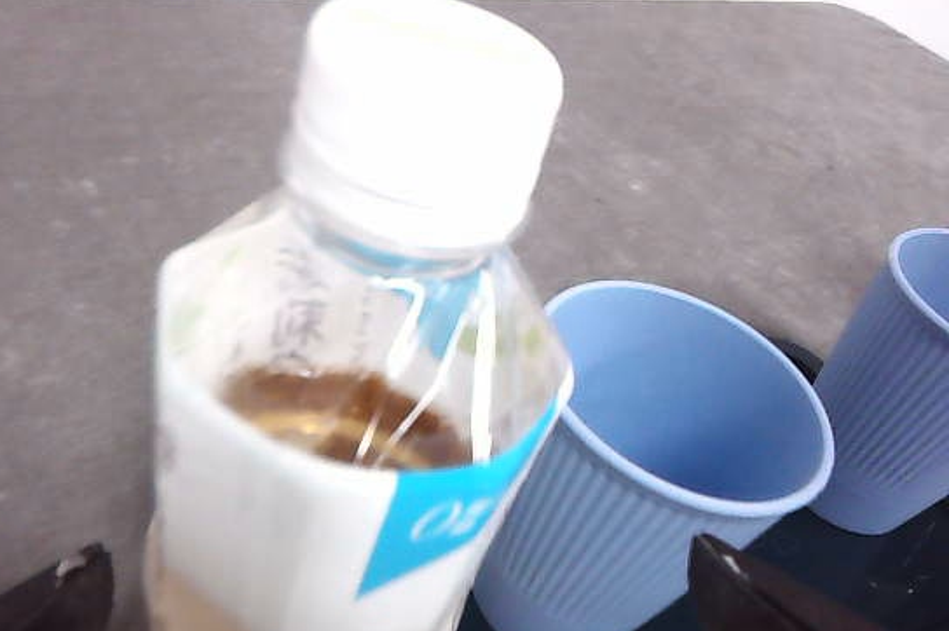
Question: Tell me how to nudge the arm so it's aiming right at the bottle.
(a) left: 6 mm and down: 35 mm
(b) left: 6 mm and up: 35 mm
Answer: b

Question: The cup at <691, 431>, left of the hand or right of it?
(a) left
(b) right
Answer: b

Question: Find the depth of the bottle.
(a) 200 mm
(b) 99 mm
Answer: b

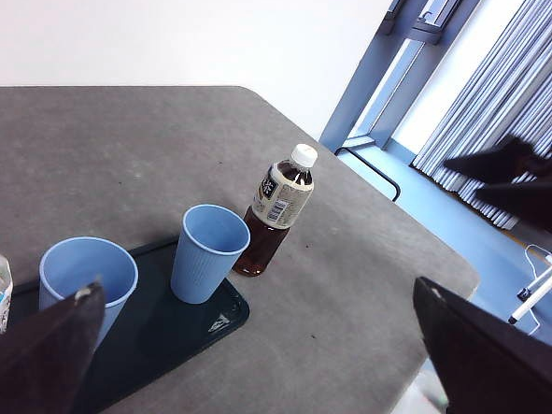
Question: Tell me how to nudge the arm so it's aiming right at the tray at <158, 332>.
(a) right: 119 mm and down: 254 mm
(b) right: 119 mm and up: 254 mm
(c) left: 119 mm and up: 254 mm
(d) left: 119 mm and down: 254 mm
Answer: d

Question: The bottle at <281, 198>, left of the hand or right of it?
(a) right
(b) left
Answer: a

Question: Find the depth of the cup at <214, 234>.
(a) 332 mm
(b) 901 mm
(c) 547 mm
(d) 201 mm
Answer: c

